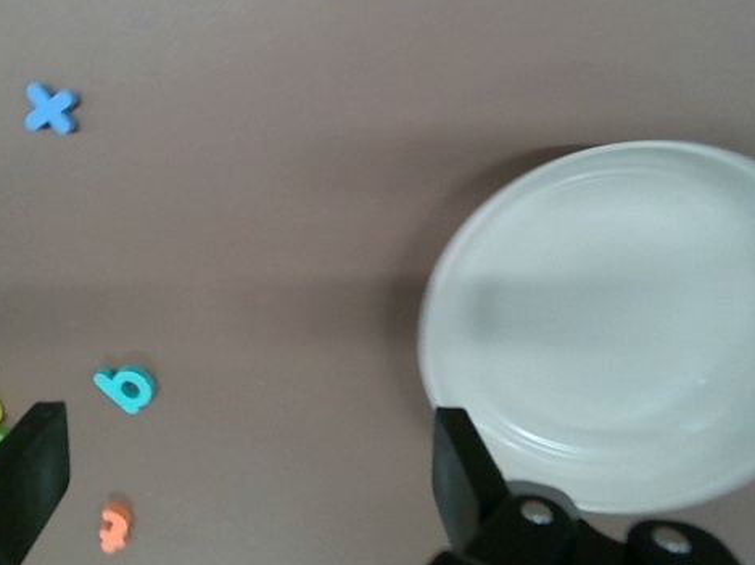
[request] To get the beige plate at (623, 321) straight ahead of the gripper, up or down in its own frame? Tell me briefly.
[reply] The gripper should go down.
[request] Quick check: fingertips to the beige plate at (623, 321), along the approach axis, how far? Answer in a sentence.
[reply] Moving straight along its axis, the tool tip reaches the level of the beige plate after 6.1 inches.
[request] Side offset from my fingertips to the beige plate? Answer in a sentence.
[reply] The off-center distance of the beige plate from the gripper centerline is 7.2 inches right.
